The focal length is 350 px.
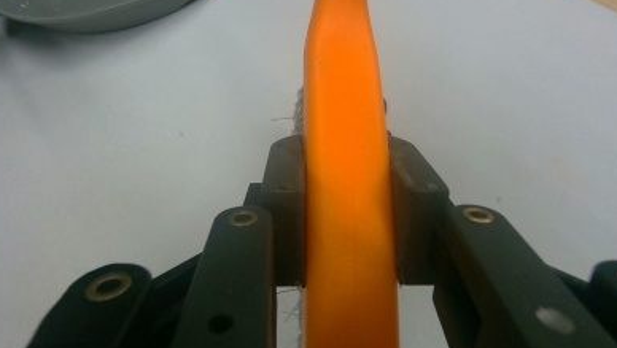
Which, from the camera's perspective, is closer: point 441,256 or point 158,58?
point 441,256

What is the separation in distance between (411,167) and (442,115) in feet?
0.506

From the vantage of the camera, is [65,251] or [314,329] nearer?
[314,329]

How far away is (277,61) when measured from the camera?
9.88 inches

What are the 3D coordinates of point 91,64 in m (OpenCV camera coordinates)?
(-0.168, -0.085, 0.267)

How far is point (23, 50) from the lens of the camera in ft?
0.917

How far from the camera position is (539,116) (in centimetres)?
21.3

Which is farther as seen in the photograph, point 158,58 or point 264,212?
point 158,58

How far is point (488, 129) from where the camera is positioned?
0.213m

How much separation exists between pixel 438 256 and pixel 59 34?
1.113 ft

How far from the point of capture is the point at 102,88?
0.256 meters

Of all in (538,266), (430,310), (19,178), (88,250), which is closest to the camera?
(538,266)

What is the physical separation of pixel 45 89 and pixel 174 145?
0.122 meters

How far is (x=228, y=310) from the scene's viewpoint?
50 mm

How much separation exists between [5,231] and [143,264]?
9.5cm

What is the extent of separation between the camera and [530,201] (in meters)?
0.192

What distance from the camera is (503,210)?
191mm

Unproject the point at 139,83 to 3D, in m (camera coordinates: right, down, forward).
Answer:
(-0.124, -0.067, 0.254)

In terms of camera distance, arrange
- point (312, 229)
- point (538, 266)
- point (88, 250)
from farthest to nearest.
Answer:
point (88, 250), point (312, 229), point (538, 266)

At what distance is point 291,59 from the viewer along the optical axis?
0.821 feet

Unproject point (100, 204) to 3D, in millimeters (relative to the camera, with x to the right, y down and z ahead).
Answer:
(-129, 19, 216)

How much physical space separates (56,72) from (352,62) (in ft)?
0.920

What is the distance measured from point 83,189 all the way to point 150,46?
121 millimetres
